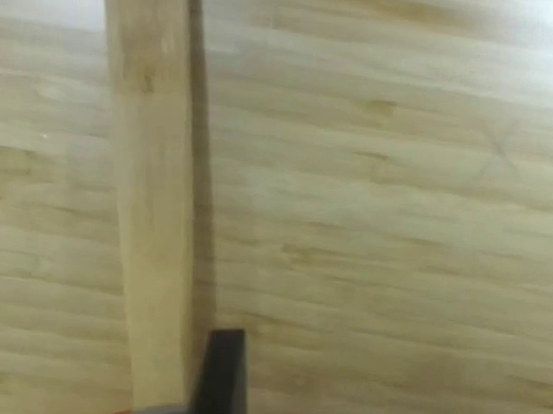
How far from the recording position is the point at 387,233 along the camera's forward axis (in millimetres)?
237

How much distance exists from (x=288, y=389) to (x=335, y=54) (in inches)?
4.14

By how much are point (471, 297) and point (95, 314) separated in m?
0.12

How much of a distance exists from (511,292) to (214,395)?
0.14 meters

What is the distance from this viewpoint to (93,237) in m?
0.24

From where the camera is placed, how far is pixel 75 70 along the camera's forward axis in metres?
0.23

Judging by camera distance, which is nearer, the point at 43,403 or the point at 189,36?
the point at 189,36

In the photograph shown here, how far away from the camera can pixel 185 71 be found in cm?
22.2

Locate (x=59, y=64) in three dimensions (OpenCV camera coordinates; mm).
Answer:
(-63, -41, 234)

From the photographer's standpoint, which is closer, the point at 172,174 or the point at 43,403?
the point at 172,174

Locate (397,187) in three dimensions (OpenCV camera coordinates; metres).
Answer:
(0.037, -0.006, 0.234)

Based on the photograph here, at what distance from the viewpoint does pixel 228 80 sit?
0.23 metres

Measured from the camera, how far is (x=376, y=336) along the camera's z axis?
242 mm

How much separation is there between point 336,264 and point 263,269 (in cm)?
2.3

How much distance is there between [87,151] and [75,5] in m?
0.04

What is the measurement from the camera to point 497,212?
0.23m

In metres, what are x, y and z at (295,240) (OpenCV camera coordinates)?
(0.006, 0.010, 0.238)

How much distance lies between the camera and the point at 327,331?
242 mm

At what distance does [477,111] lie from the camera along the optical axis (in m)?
0.23
